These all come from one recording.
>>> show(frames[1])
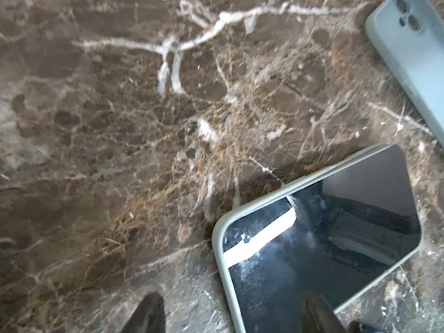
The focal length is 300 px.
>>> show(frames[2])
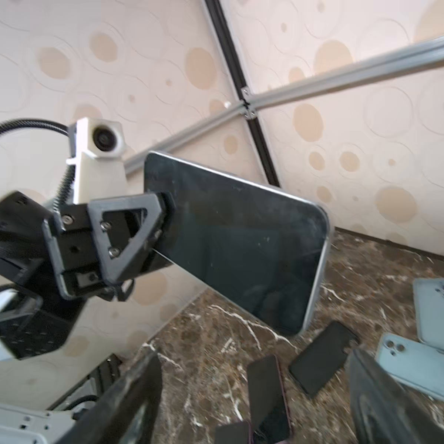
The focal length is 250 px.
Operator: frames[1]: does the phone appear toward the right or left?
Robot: right
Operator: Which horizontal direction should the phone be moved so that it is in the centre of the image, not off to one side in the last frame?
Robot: left
